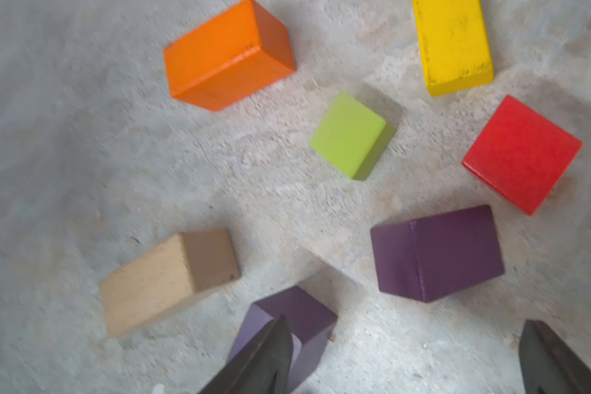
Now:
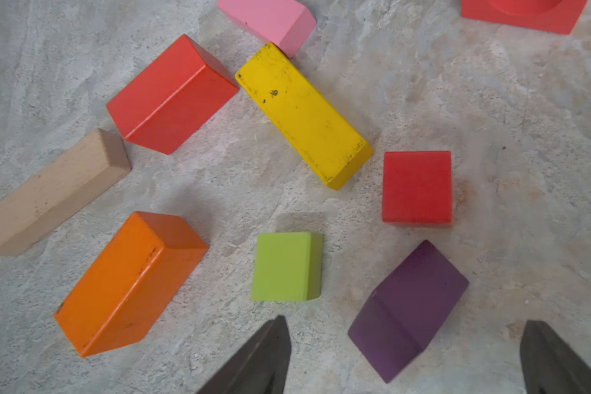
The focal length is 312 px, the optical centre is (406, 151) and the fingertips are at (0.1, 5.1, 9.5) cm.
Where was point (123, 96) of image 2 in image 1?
out of view
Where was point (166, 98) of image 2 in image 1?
out of view
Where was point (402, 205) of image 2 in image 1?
[490, 159]
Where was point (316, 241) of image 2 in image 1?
[386, 132]
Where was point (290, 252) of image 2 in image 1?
[359, 126]
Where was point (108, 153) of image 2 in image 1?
out of view
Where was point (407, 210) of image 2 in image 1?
[491, 167]
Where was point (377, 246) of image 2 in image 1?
[439, 176]
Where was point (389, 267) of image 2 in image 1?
[439, 203]
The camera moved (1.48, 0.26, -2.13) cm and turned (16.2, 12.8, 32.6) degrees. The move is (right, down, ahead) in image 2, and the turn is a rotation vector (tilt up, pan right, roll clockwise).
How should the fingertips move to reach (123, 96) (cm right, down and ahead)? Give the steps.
Same point in image 1: out of view, so can't triangulate
Estimated depth ≈ 17.9 cm
Right of the camera ≈ -16.3 cm
Down from the camera ≈ -3.0 cm
Offset = (right, down, depth) - fingertips = (-16.3, -3.0, 17.9) - (0.1, 5.1, 9.5) = (-16.4, -8.1, 8.4) cm
Between the fingers? no
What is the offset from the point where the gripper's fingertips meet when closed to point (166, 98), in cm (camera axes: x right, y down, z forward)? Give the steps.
Same point in image 1: out of view, so can't triangulate
Estimated depth ≈ 17.3 cm
Right of the camera ≈ -13.3 cm
Down from the camera ≈ -2.7 cm
Offset = (right, down, depth) - fingertips = (-13.3, -2.7, 17.3) - (0.1, 5.1, 9.5) = (-13.4, -7.8, 7.8) cm
Between the fingers? no
